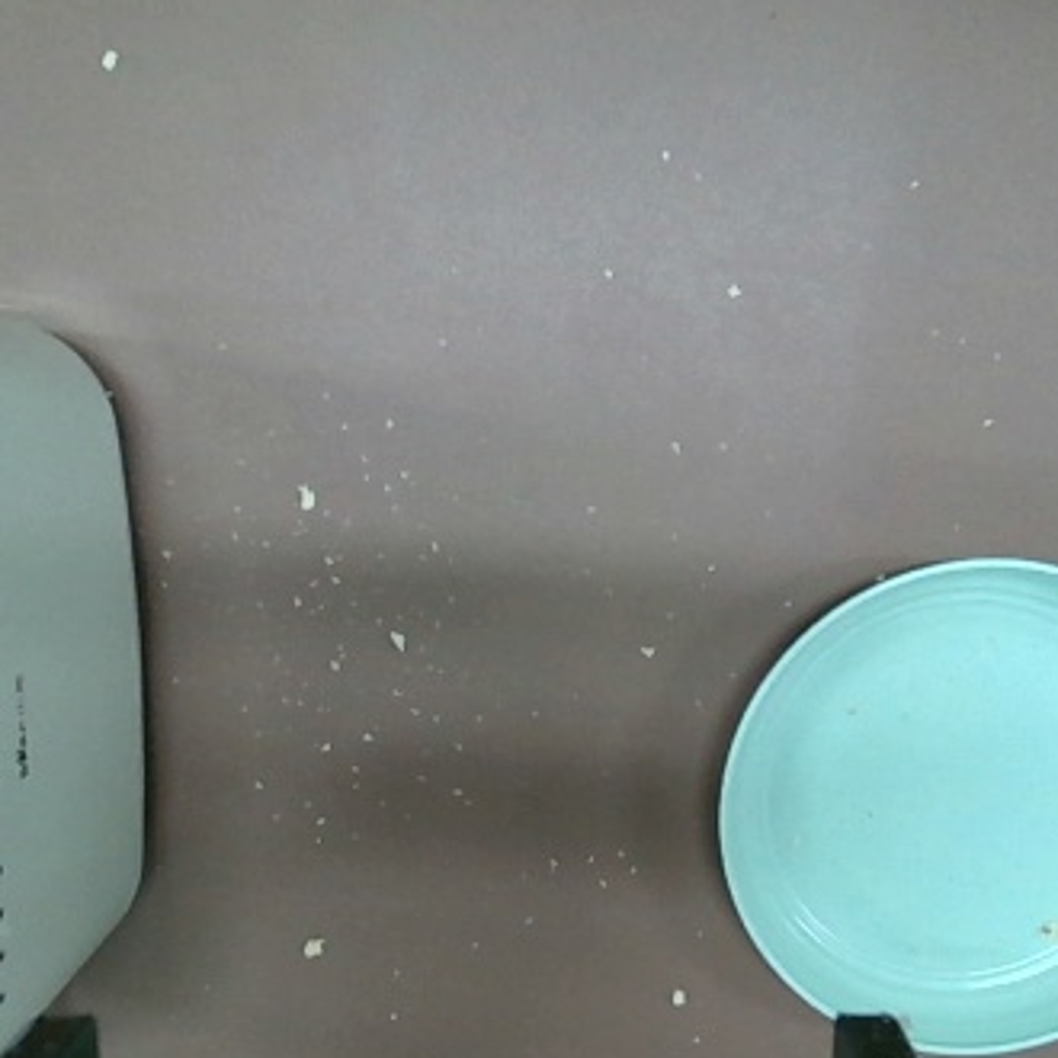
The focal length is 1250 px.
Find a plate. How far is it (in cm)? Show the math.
Location: (976, 822)
Endpoints: (979, 559), (979, 1053)
Size in pixels = 1053 - 559 = 494 px
True size ≈ 19.9 cm
Depth = focal length × true size / size in pixels = 1250 × 19.9 / 494 = 50.4 cm
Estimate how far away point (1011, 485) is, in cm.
47.8
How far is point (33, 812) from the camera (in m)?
0.380
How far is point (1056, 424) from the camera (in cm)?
47.4
